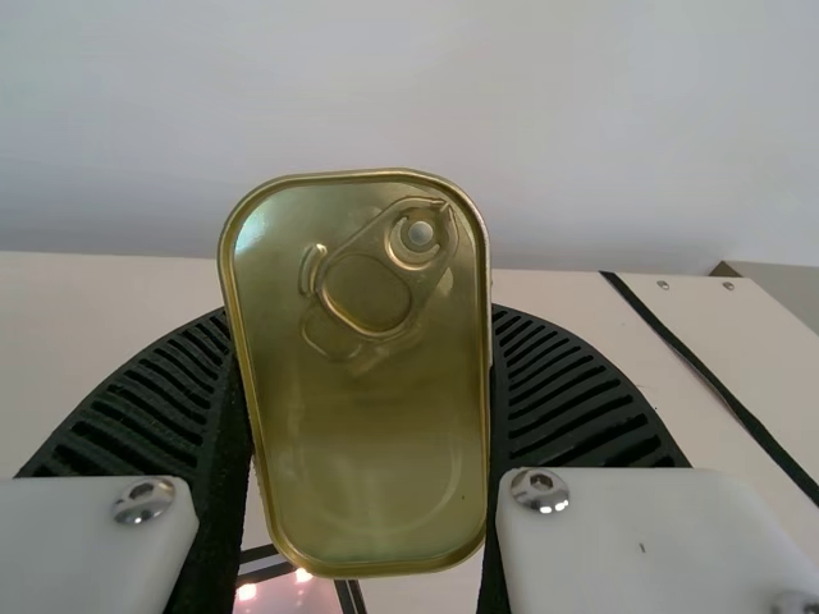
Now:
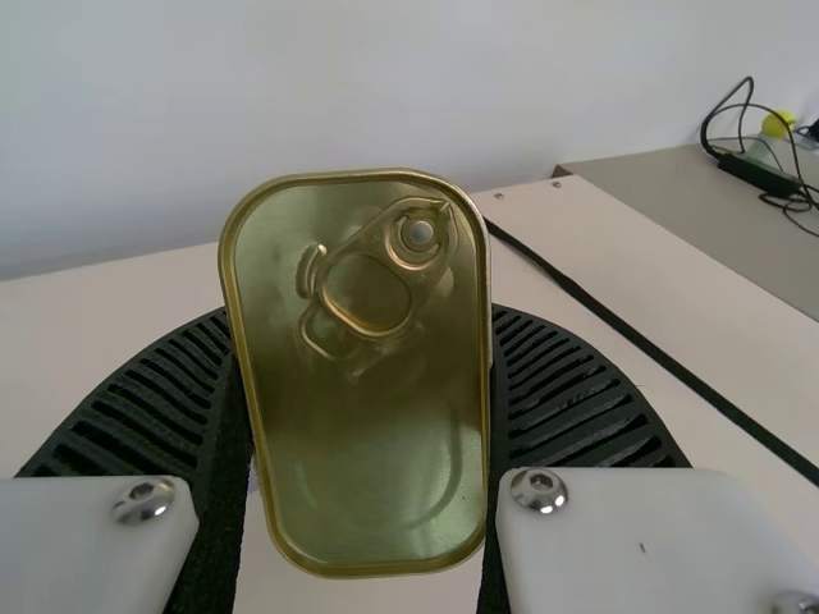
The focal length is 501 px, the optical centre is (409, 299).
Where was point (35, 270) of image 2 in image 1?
[118, 250]
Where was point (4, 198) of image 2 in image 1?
[107, 159]
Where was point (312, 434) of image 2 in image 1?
moved
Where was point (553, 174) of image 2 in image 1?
[716, 270]
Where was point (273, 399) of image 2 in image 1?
moved
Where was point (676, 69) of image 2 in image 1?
out of view
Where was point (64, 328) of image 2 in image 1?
[124, 338]
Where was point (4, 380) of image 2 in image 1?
[26, 396]
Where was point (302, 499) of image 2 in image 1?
moved
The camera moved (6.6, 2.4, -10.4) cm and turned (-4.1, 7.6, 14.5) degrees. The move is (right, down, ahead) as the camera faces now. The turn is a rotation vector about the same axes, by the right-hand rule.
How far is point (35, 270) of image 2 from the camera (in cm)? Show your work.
In image 1: (118, 250)
Lens distortion: small
With the camera's turn undone = (118, 250) rotated by (4.1, -7.6, -14.5) degrees = (12, 299)
Disparity in y = 299 - 270 = 29 px
Pixels from centre = 299 - 299 = 0 px
Depth = (focal length × move down - pixels from centre × move ahead) / disparity = (501 × 2.4 - 0 × (-10.4)) / 29 = (1202.4 - 0) / 29 = 1202.4 / 29 = 41.5 cm
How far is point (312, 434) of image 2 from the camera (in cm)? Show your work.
In image 1: it moved, so can't triangulate
Depth by eye ≈ 10.5 cm
